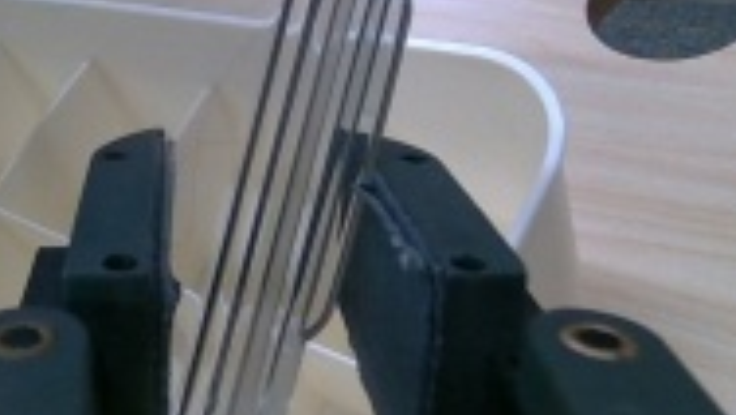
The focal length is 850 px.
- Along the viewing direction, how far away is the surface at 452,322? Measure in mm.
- ~79 mm.
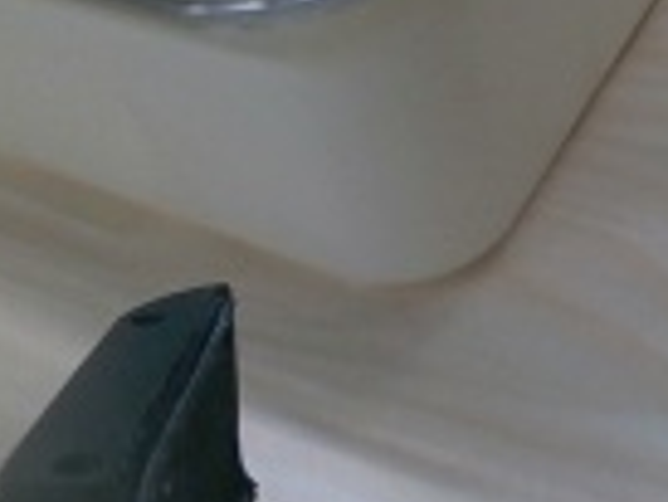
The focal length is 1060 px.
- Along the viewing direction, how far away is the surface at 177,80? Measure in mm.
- ~169 mm.
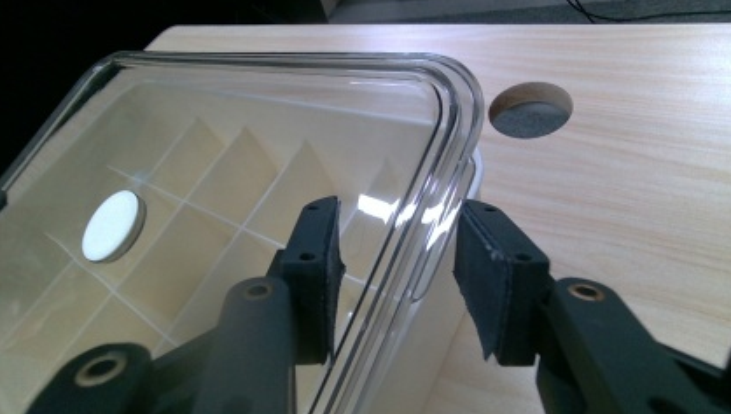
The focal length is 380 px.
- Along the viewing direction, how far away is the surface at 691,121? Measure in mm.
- ~199 mm.
